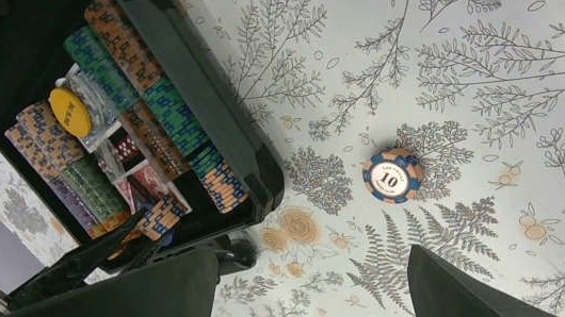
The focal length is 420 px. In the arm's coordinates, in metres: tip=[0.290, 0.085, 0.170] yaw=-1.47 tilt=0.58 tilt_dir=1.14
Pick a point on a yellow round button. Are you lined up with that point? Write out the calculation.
Yellow round button: pixel (68, 110)
Going straight down, the gripper lands at: (435, 110)
Error right in the image ≈ -0.324 m
Error up in the image ≈ -0.043 m
Image right, in the arm's axes = (cos(yaw), sin(yaw)) = (cos(-1.47), sin(-1.47)) = (0.101, -0.995)
Image up, in the arm's axes = (-sin(yaw), cos(yaw)) = (0.995, 0.101)
Move = error right · image right + error up · image up = -0.324 · (0.101, -0.995) + (-0.043) · (0.995, 0.101) = (-0.076, 0.318) m
Target = tip + move = (0.290, 0.085) + (-0.076, 0.318) = (0.214, 0.403) m
Distance to move = √((-0.076)² + 0.318²) = 0.327 m
Lined up (within 0.02 m)? 0.327 ≥ 0.02, so no
